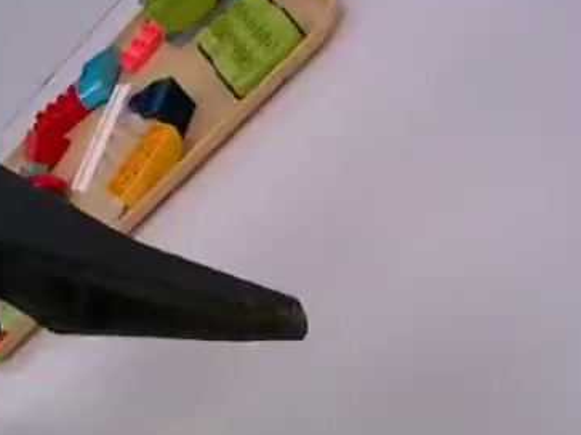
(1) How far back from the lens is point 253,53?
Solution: About 16.8 in.
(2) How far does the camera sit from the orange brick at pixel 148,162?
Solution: About 16.8 in.
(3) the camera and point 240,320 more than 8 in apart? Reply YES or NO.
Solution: NO.
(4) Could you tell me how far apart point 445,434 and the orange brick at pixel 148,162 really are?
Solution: About 10.7 in.
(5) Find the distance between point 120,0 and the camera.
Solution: About 28.4 in.
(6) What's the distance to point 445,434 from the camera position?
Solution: About 9.3 in.
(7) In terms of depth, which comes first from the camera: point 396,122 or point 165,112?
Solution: Point 396,122.
